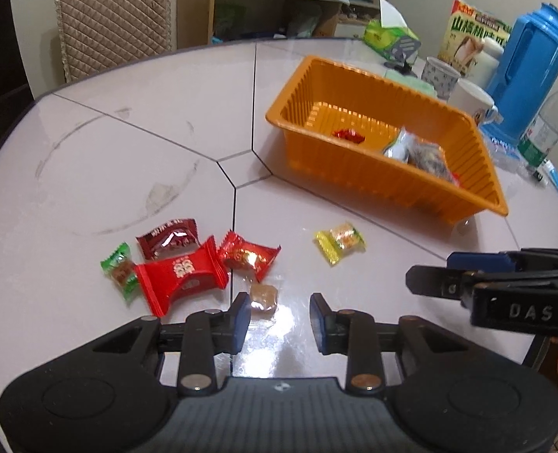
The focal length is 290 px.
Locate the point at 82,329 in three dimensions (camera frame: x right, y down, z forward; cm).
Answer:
(-15.7, 8.2, 18.1)

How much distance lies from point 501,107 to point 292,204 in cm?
51.4

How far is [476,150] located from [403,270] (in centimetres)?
21.1

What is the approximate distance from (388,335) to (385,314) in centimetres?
15.3

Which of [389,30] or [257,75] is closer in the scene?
[257,75]

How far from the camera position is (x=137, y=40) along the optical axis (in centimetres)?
81.2

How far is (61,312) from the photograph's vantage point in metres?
0.185

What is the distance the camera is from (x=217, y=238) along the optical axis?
250 millimetres

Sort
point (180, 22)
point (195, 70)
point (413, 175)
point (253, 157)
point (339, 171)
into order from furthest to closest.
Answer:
point (180, 22) > point (195, 70) > point (253, 157) > point (339, 171) > point (413, 175)

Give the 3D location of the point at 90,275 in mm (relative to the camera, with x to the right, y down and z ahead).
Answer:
(-161, 42, 208)

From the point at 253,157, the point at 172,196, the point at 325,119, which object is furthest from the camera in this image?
the point at 325,119

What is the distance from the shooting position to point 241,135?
1.104 ft

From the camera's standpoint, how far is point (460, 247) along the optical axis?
286mm

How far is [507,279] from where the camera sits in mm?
104

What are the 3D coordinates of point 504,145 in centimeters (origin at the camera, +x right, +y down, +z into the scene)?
(42.5, -15.4, 41.0)

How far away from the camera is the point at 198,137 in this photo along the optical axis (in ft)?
1.061

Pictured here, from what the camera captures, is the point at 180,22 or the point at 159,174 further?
the point at 180,22

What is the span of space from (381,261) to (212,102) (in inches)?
11.90

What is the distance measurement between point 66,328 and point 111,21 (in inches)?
41.13

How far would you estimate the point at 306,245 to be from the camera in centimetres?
25.9

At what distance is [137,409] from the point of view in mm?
46

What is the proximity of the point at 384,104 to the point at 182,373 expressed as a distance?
42.4cm

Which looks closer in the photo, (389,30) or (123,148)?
(123,148)
